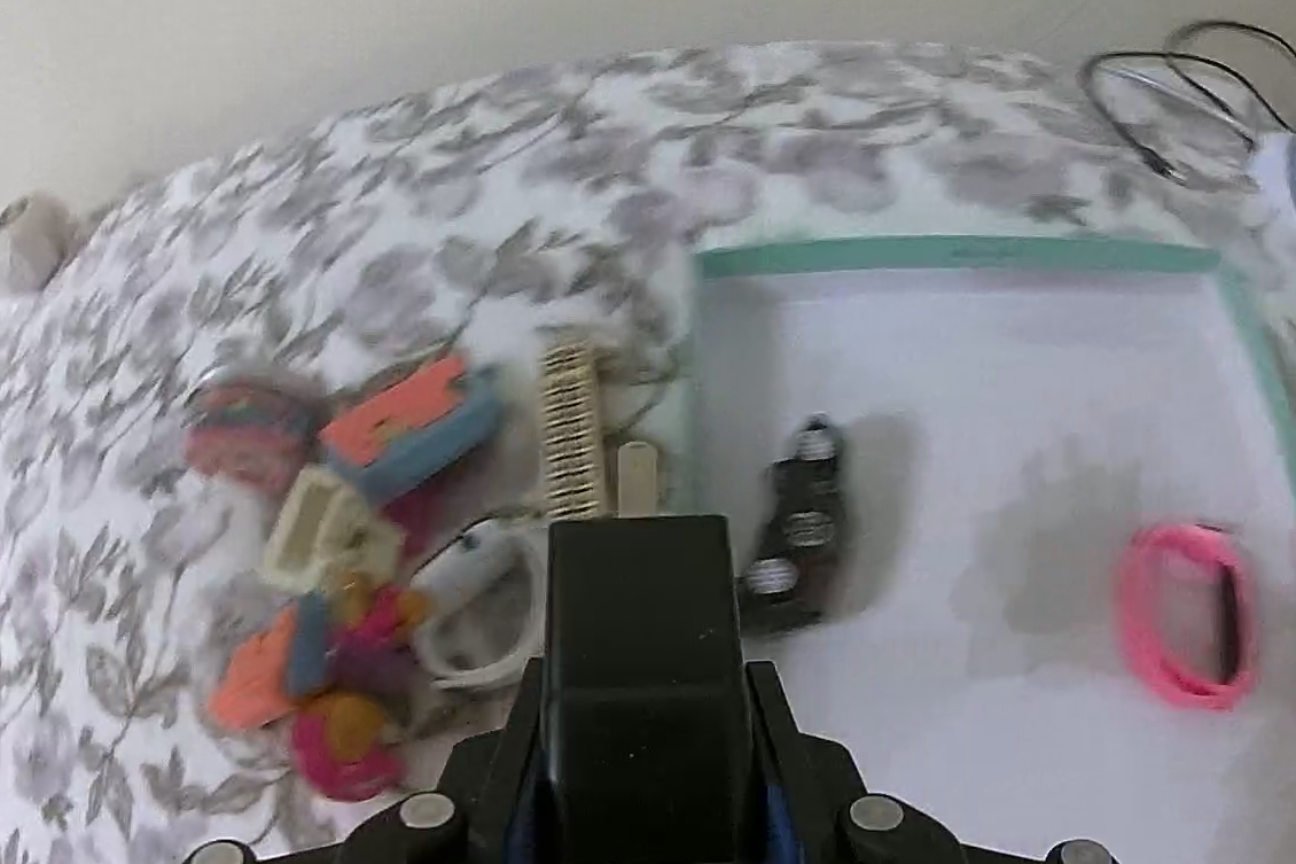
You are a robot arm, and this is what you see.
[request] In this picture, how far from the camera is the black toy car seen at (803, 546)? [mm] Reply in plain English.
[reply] From the viewpoint of this photo, the black toy car seen at (803, 546) is 203 millimetres away.
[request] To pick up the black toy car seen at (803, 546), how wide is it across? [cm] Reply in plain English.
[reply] The black toy car seen at (803, 546) measures 2.7 centimetres across.
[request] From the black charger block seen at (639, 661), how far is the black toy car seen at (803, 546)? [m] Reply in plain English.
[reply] The straight-line distance between the black charger block seen at (639, 661) and the black toy car seen at (803, 546) is 0.119 metres.
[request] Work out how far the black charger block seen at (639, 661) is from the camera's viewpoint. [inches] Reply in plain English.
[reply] From the viewpoint of this photo, the black charger block seen at (639, 661) is 3.7 inches away.
